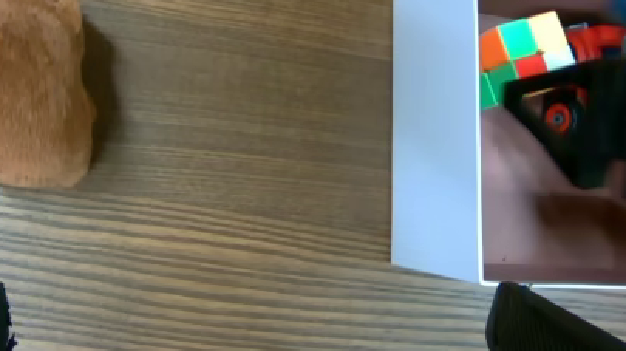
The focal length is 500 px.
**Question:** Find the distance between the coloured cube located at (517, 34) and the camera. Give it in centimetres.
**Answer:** around 30.3 cm

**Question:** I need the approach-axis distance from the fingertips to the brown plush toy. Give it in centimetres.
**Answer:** around 12.9 cm

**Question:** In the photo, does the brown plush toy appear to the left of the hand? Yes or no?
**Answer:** yes

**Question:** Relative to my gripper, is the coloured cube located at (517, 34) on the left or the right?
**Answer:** right

